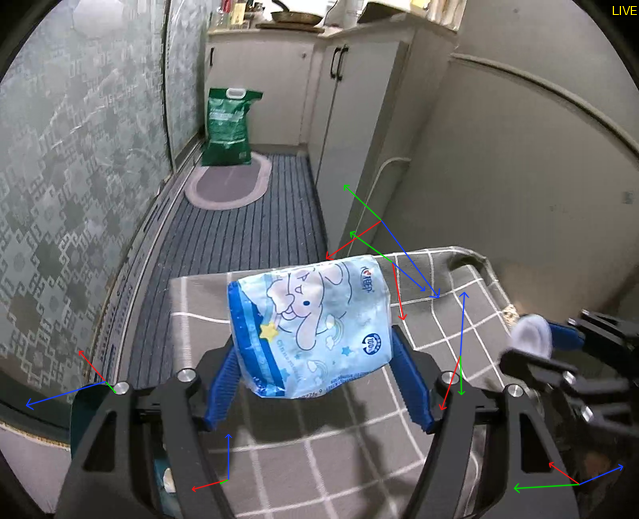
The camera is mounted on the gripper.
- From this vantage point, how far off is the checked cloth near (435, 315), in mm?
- 192 mm
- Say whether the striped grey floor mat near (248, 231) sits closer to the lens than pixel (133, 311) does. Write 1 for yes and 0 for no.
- 0
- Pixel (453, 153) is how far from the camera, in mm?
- 297 mm
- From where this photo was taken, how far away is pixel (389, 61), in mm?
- 321 mm
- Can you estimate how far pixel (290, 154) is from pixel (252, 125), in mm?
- 284 mm
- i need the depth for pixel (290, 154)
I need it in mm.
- 1299 mm
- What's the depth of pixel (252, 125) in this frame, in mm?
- 1123 mm
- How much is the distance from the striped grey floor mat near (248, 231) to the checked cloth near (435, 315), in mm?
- 761 mm
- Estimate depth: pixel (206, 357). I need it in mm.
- 86 mm
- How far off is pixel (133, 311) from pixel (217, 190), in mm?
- 638 mm
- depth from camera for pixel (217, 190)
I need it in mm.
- 979 mm
